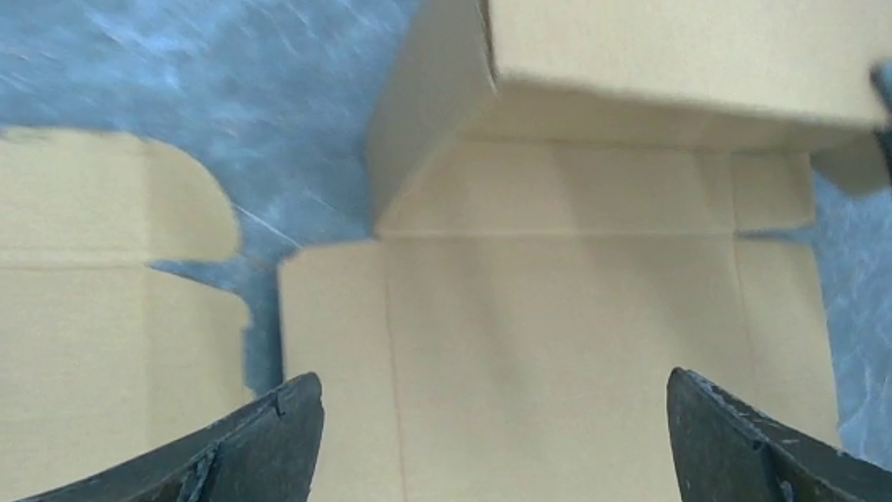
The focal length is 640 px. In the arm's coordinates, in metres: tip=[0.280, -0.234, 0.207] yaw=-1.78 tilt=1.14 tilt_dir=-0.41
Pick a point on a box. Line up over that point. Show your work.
Box: at (685, 74)
Going straight down, the gripper lands at: (343, 426)
Gap right in the image ≈ 0.073 m
Gap up in the image ≈ 0.105 m
Image right, in the arm's axes = (cos(yaw), sin(yaw)) = (cos(-1.78), sin(-1.78)) = (-0.208, -0.978)
Image up, in the arm's axes = (-sin(yaw), cos(yaw)) = (0.978, -0.208)
Move = gap right × image right + gap up × image up = 0.073 × (-0.208, -0.978) + 0.105 × (0.978, -0.208) = (0.088, -0.093) m
Goal = tip + move = (0.280, -0.234) + (0.088, -0.093) = (0.368, -0.327) m
Length of the move = √(0.088² + (-0.093)²) = 0.128 m
Lined up before the move (within 0.02 m)? 0.128 ≥ 0.02, so no
